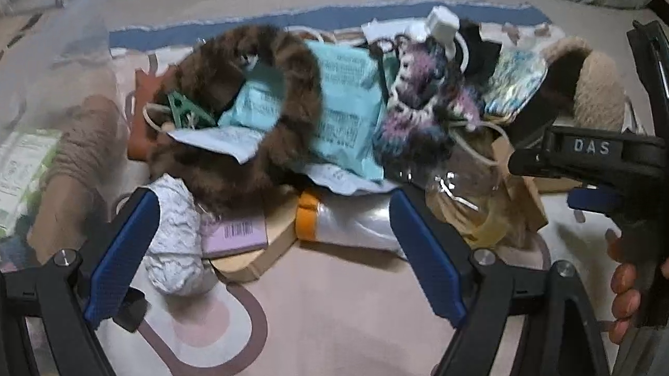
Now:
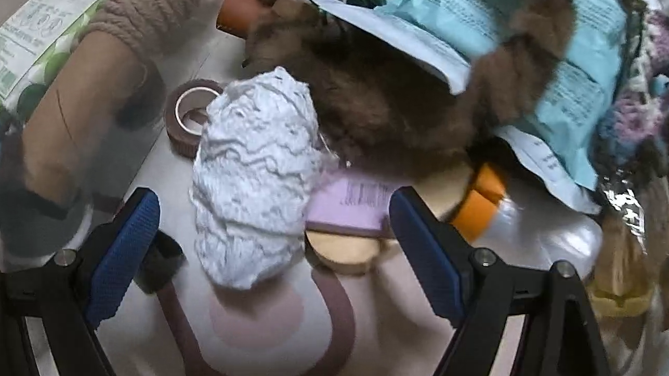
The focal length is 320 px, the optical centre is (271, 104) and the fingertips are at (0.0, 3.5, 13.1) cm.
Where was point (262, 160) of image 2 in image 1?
[166, 220]
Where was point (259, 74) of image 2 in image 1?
[155, 180]
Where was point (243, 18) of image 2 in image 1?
[142, 150]
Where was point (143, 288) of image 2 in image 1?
[127, 328]
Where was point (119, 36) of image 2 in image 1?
[72, 175]
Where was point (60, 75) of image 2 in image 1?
[41, 207]
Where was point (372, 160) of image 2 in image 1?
[235, 210]
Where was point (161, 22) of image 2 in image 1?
[95, 162]
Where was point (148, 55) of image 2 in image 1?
[92, 184]
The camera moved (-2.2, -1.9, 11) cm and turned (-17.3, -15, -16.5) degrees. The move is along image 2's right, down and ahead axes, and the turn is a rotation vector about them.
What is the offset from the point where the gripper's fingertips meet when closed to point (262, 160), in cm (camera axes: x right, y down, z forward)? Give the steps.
Match in image 1: (166, 220)
Lens distortion: too large to triangulate
Estimated depth ≈ 10.4 cm
Right of the camera = (x - centre x) · depth / focal length = (262 - 271) · 10.4 / 320 = -0.3 cm
Down from the camera = (y - centre y) · depth / focal length = (160 - 104) · 10.4 / 320 = 1.8 cm
From the fingertips = (right, down, depth) - fingertips = (-0.3, 1.8, 10.4) - (0.0, 3.5, 13.1) = (-0.3, -1.7, -2.7) cm
Between the fingers? no
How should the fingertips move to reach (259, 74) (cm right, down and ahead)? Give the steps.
Match in image 1: (155, 180)
Lens distortion: too large to triangulate
Estimated depth ≈ 13.6 cm
Right of the camera = (x - centre x) · depth / focal length = (259 - 271) · 13.6 / 320 = -0.5 cm
Down from the camera = (y - centre y) · depth / focal length = (74 - 104) · 13.6 / 320 = -1.3 cm
From the fingertips = (right, down, depth) - fingertips = (-0.5, -1.3, 13.6) - (0.0, 3.5, 13.1) = (-0.5, -4.8, 0.5) cm
Between the fingers? no
